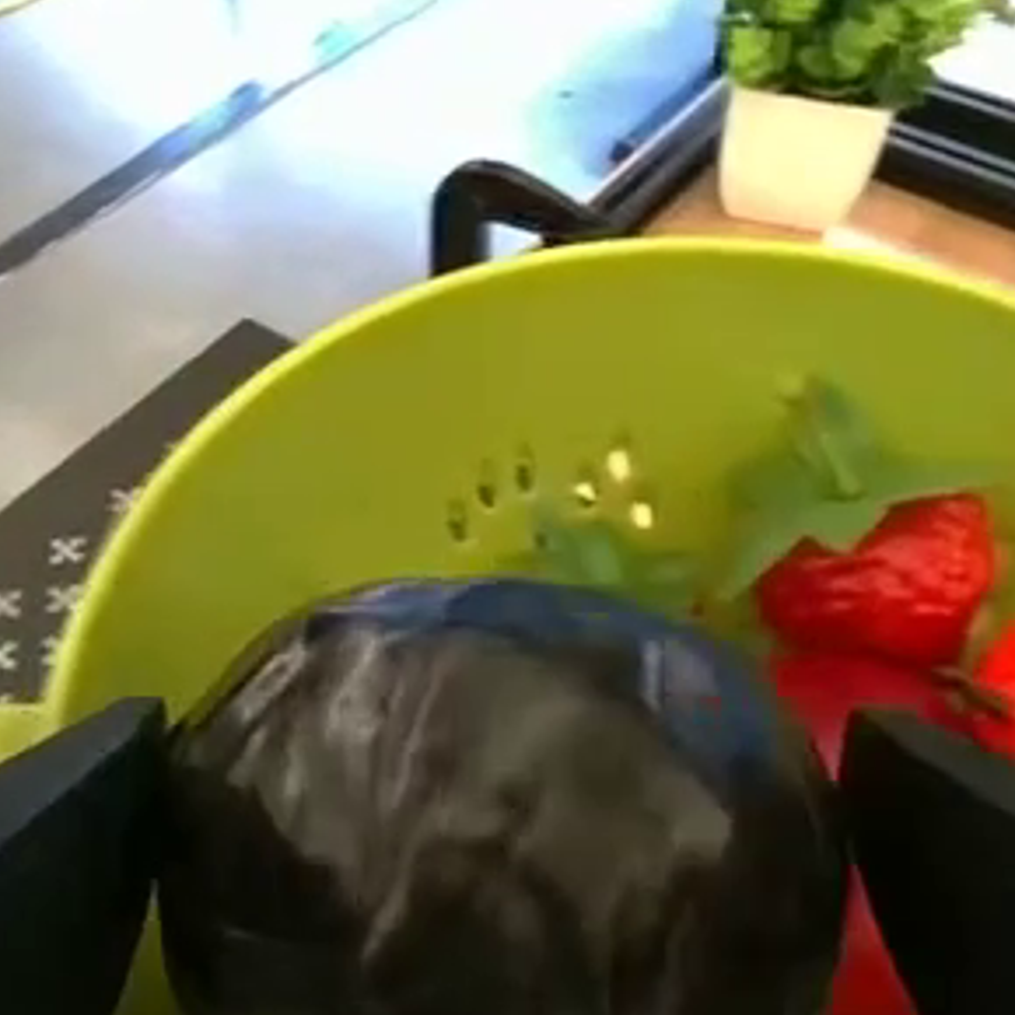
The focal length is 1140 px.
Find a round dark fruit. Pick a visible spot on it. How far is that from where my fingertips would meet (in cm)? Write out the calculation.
Where the fingertips would meet: at (499, 753), depth ≈ 11.0 cm
Round dark fruit: at (484, 803), depth ≈ 8.5 cm
Forward = object depth - fingertip depth = 8.5 - 11.0 = -2.5 cm
Right of the fingertips ≈ -0.3 cm
Down from the fingertips ≈ -0.1 cm
Total distance = √(forward² + right² + down²) = √((-2.5)² + (-0.3)² + (-0.1)²) = 2.5 cm
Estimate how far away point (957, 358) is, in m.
0.156
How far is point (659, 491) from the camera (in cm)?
17.9
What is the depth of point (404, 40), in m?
2.286
